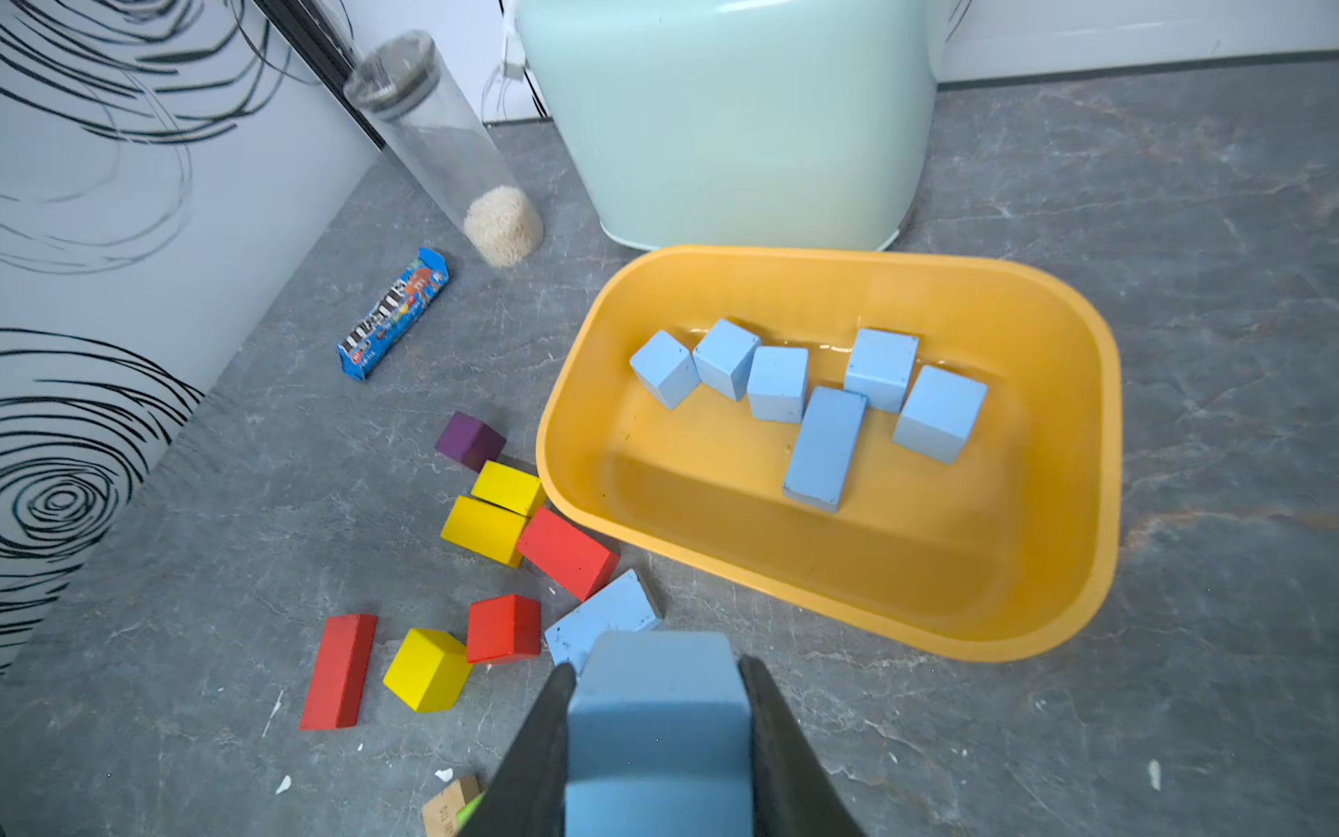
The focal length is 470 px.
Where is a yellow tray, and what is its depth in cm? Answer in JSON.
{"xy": [871, 624], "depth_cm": 16.9}
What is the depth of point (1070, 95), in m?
0.317
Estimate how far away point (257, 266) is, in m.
0.576
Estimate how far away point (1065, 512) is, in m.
0.189
